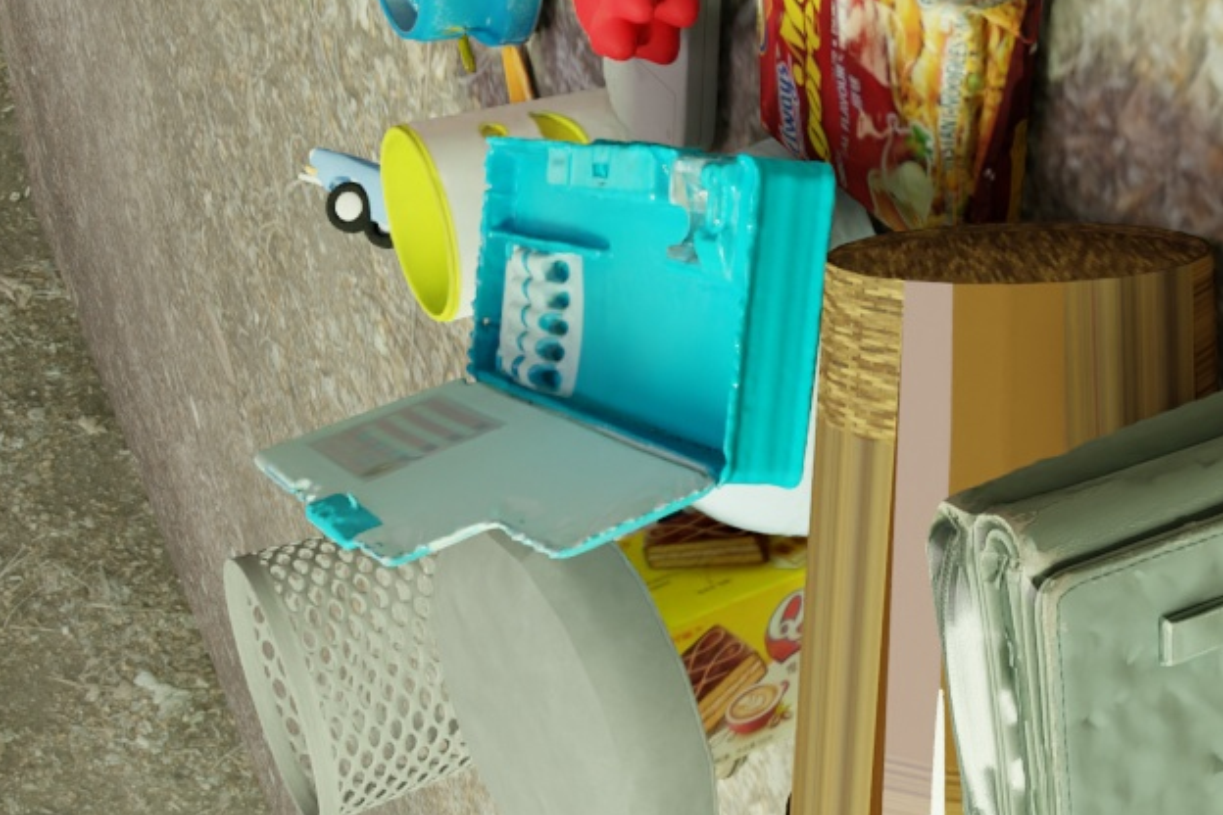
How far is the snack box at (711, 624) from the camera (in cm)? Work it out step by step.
Edge pixels: (676, 515), (771, 736)
True size ≈ 9.7 cm
Apparent size = √((771 - 676)² + (736 - 515)²) = 241 px
Focal length ≈ 1800 px
Depth = focal length × true size / apparent size = 1800 × 9.7 / 241 = 72.4 cm
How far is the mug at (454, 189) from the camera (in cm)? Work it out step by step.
Edge pixels: (604, 90), (415, 298)
True size ≈ 12.1 cm
Apparent size = √((604 - 415)² + (298 - 90)²) = 281 px
Depth = focal length × true size / apparent size = 1800 × 12.1 / 281 = 77.5 cm
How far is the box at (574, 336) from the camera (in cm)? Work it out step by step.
Edge pixels: (259, 456), (808, 452)
True size ≈ 17.8 cm
Apparent size = √((808 - 259)² + (456 - 452)²) = 549 px
Depth = focal length × true size / apparent size = 1800 × 17.8 / 549 = 58.4 cm
